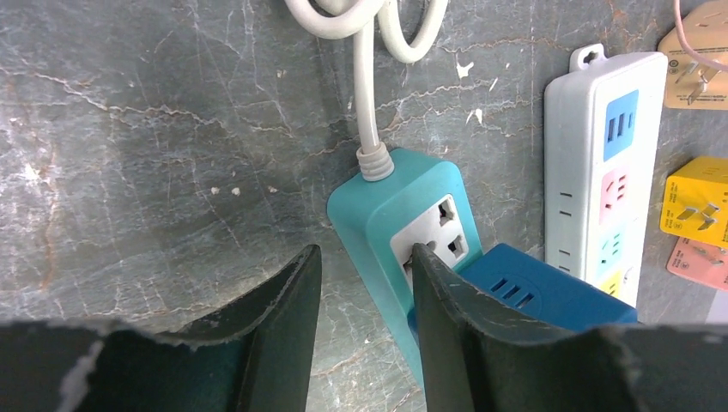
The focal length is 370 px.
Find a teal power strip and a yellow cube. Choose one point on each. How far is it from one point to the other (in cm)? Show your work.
Teal power strip: at (373, 208), depth ≈ 13.3 cm
Yellow cube: at (694, 219), depth ≈ 32.9 cm
Gap across the image ≈ 28.9 cm
Depth gap = 32.9 − 13.3 = 19.6 cm
Total distance = √(gap across the image² + depth gap²) = √(28.9² + 19.6²) = 34.9 cm
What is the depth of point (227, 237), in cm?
13.7
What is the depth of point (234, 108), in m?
0.127
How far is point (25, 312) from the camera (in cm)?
11.0
